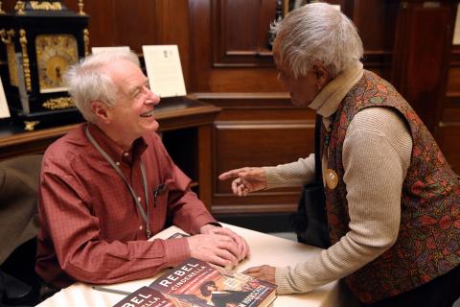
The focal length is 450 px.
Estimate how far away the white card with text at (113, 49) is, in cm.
213.1
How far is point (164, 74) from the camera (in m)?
2.414
